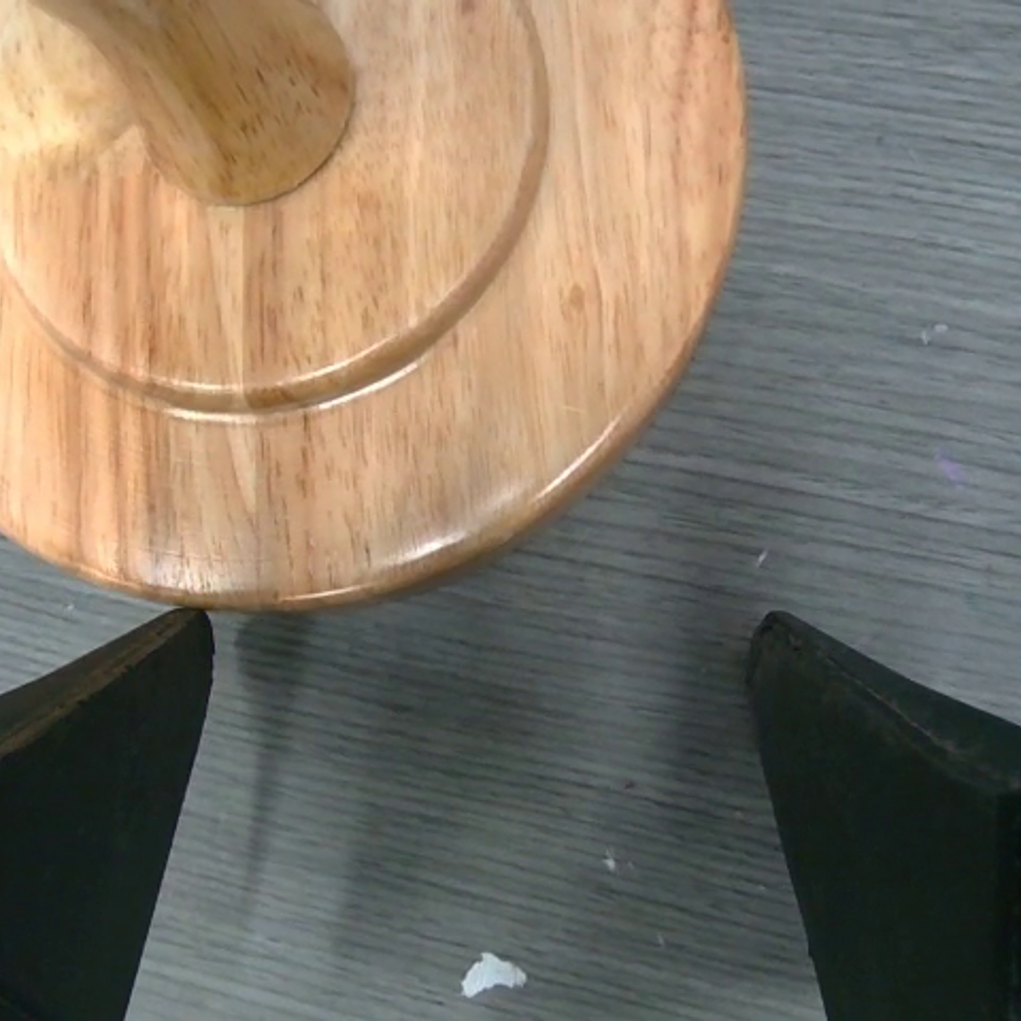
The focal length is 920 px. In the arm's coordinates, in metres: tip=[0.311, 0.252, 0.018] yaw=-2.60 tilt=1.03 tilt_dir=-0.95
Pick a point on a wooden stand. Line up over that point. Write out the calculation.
Wooden stand: at (286, 249)
Spot straight below the gripper: (479, 634)
Offset right in the picture ≈ -0.022 m
Offset up in the picture ≈ 0.052 m
Picture right, in the arm's axes = (cos(yaw), sin(yaw)) = (cos(-2.60), sin(-2.60)) = (-0.857, -0.516)
Picture up, in the arm's axes = (-sin(yaw), cos(yaw)) = (0.516, -0.857)
Move = offset right * picture right + offset up * picture up = -0.022 * (-0.857, -0.516) + 0.052 * (0.516, -0.857) = (0.046, -0.033) m
Goal = tip + move = (0.311, 0.252) + (0.046, -0.033) = (0.357, 0.219) m
Distance to move = sqrt(0.046^2 + (-0.033)^2) = 0.057 m
Lined up before moving (within 0.02 m)? 0.057 >= 0.02, so no
